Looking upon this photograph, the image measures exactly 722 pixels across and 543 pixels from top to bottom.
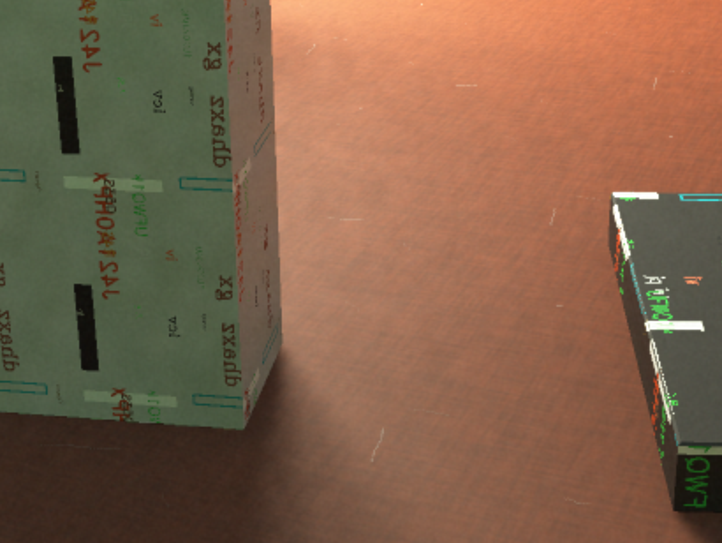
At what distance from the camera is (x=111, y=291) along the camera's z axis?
438 millimetres

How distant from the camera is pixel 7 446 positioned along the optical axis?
444 millimetres

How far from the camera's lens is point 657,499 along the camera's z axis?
416 mm

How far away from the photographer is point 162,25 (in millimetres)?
402

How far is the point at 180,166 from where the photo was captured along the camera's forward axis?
1.373 feet

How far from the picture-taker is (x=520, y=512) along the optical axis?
411 millimetres

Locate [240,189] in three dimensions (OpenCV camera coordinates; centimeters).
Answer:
(-3.4, -2.3, 42.8)

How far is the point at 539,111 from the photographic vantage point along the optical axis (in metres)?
0.72

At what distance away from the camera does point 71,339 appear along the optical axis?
0.45 meters

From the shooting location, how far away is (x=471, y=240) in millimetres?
580
